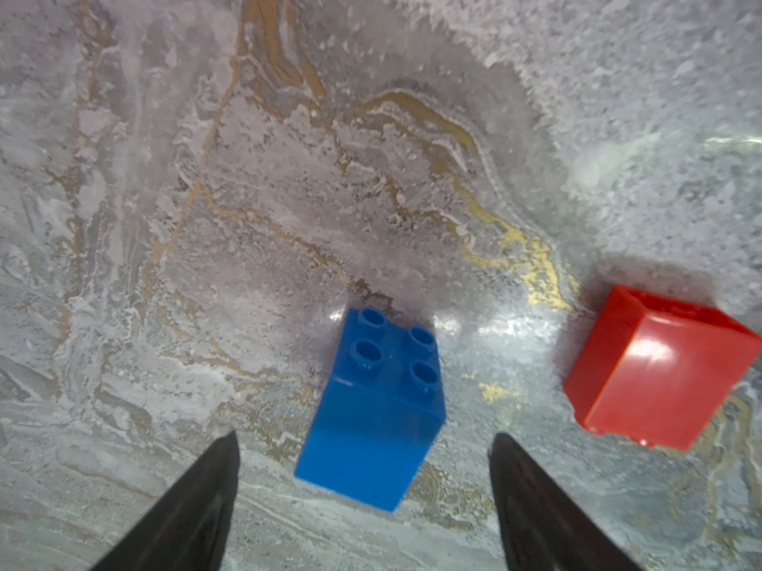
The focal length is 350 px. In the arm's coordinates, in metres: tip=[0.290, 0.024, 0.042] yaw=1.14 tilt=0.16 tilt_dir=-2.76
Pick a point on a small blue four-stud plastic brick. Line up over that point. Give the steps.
Small blue four-stud plastic brick: pixel (380, 416)
Spot straight below the gripper: (362, 443)
Error right in the image ~ 0.005 m
Error up in the image ~ 0.010 m
Image right, in the arm's axes = (cos(yaw), sin(yaw)) = (cos(1.14), sin(1.14)) = (0.418, 0.909)
Image up, in the arm's axes = (-sin(yaw), cos(yaw)) = (-0.909, 0.418)
Move = error right * image right + error up * image up = 0.005 * (0.418, 0.909) + 0.010 * (-0.909, 0.418) = (-0.007, 0.009) m
New position = tip + move = (0.290, 0.024) + (-0.007, 0.009) = (0.283, 0.033) m
Length of the move = sqrt((-0.007)**2 + 0.009**2) = 0.011 m
Lined up before the move (within 0.02 m)? 0.011 < 0.02, so yes
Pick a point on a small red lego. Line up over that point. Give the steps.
Small red lego: pixel (668, 353)
Spot straight below the gripper: (362, 443)
Error right in the image ~ 0.081 m
Error up in the image ~ 0.024 m
Image right, in the arm's axes = (cos(yaw), sin(yaw)) = (cos(1.14), sin(1.14)) = (0.418, 0.909)
Image up, in the arm's axes = (-sin(yaw), cos(yaw)) = (-0.909, 0.418)
Move = error right * image right + error up * image up = 0.081 * (0.418, 0.909) + 0.024 * (-0.909, 0.418) = (0.012, 0.084) m
New position = tip + move = (0.290, 0.024) + (0.012, 0.084) = (0.302, 0.108) m
Length of the move = sqrt(0.012**2 + 0.084**2) = 0.085 m
Lined up before the move (within 0.02 m)? 0.085 >= 0.02, so no
